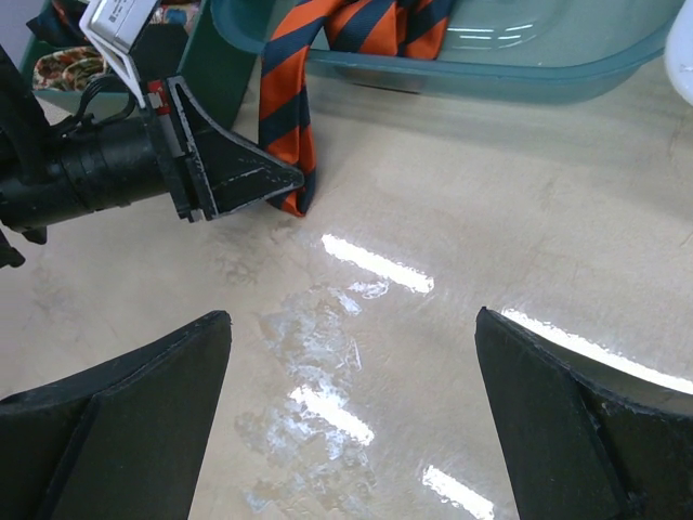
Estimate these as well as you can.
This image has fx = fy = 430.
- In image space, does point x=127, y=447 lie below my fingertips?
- yes
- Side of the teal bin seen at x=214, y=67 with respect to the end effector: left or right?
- left
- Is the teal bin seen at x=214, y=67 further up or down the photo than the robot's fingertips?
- up
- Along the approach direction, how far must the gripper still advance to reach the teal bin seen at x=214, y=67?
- 29.2 cm
